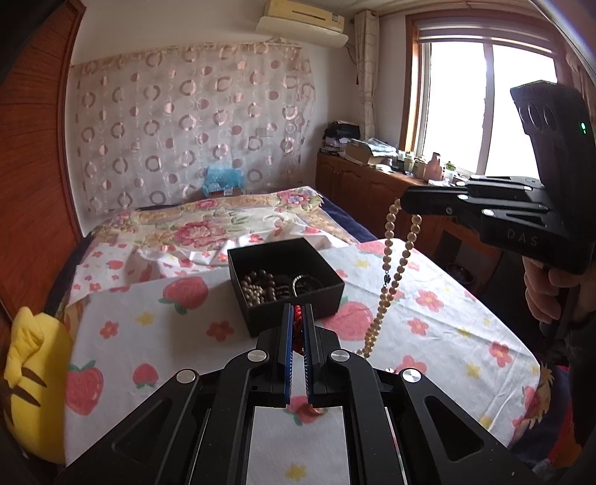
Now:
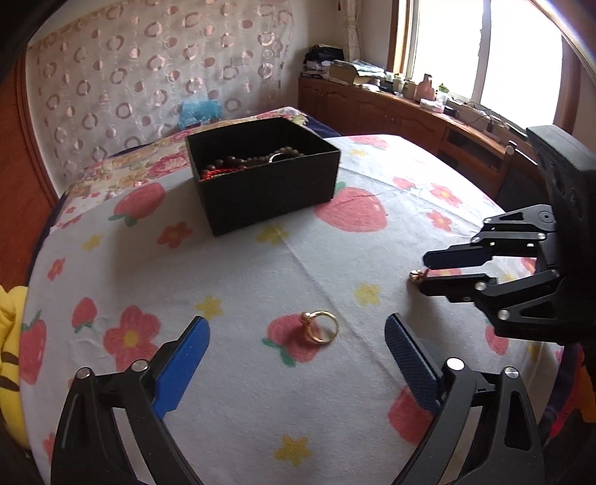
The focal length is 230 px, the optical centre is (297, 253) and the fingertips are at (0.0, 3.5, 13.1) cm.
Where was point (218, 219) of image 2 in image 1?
[255, 328]
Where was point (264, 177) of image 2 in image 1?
[289, 305]
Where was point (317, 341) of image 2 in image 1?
[316, 412]
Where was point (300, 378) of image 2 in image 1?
[304, 432]
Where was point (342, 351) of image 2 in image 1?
[331, 418]
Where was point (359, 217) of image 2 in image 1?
[354, 328]
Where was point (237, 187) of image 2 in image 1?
[271, 310]
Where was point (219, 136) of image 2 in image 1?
[253, 251]
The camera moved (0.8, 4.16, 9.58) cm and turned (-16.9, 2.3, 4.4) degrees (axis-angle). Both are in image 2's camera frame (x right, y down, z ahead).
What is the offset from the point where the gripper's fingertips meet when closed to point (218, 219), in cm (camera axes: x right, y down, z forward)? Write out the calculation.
In image 1: (255, 328)
Lens distortion: too large to triangulate
Depth ≈ 18.0 cm
Right of the camera ≈ -6.5 cm
Down from the camera ≈ -2.8 cm
From the fingertips = (right, down, depth) − fingertips = (-6.5, -2.8, 18.0) − (0.0, 3.5, 13.1) = (-6.5, -6.3, 4.9) cm
Between the fingers? no
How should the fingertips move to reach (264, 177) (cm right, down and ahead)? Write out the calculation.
In image 1: (289, 305)
Lens distortion: too large to triangulate
Depth ≈ 17.3 cm
Right of the camera ≈ -2.6 cm
Down from the camera ≈ -6.0 cm
From the fingertips = (right, down, depth) − fingertips = (-2.6, -6.0, 17.3) − (0.0, 3.5, 13.1) = (-2.6, -9.5, 4.2) cm
Between the fingers? no
